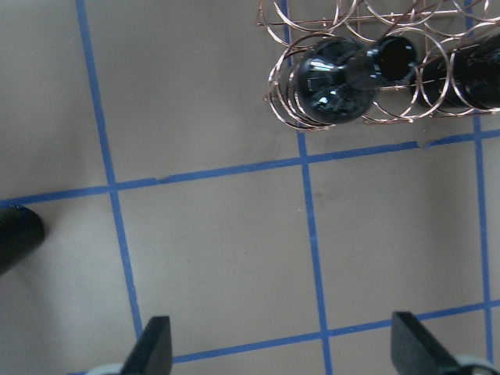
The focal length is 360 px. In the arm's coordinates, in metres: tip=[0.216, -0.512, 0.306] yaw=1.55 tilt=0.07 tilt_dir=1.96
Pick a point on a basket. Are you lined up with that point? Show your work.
Basket: at (344, 16)
Going straight down, the gripper lands at: (246, 217)
Error right in the picture ≈ 0.124 m
Error up in the picture ≈ 0.248 m
Picture right, in the arm's axes = (cos(yaw), sin(yaw)) = (cos(1.55), sin(1.55)) = (0.021, 1.000)
Picture up, in the arm's axes = (-sin(yaw), cos(yaw)) = (-1.000, 0.021)
Move = error right * picture right + error up * picture up = 0.124 * (0.021, 1.000) + 0.248 * (-1.000, 0.021) = (-0.245, 0.129) m
New position = tip + move = (0.216, -0.512) + (-0.245, 0.129) = (-0.029, -0.383) m
Length of the move = sqrt((-0.245)^2 + 0.129^2) = 0.277 m
Lined up (within 0.02 m)? 0.277 >= 0.02, so no
